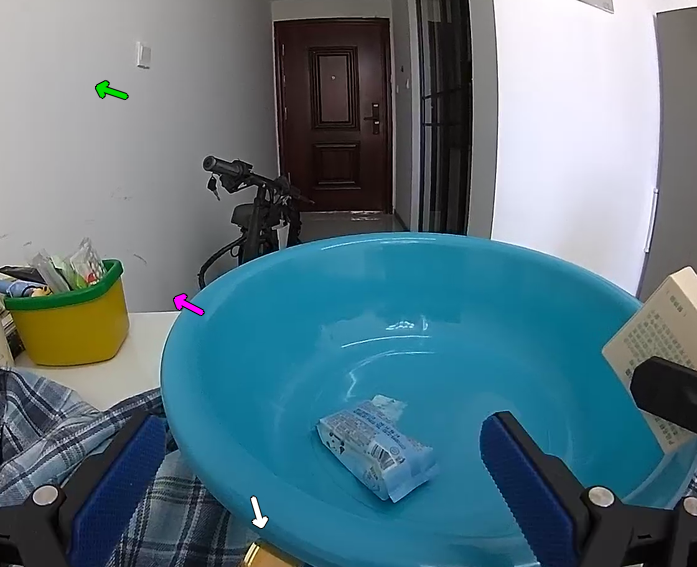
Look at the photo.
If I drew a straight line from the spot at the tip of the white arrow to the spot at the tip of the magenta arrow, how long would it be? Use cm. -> 141.9
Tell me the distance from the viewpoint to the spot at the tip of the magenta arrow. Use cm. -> 137.3
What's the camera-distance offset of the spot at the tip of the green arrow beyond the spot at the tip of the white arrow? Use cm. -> 66.6
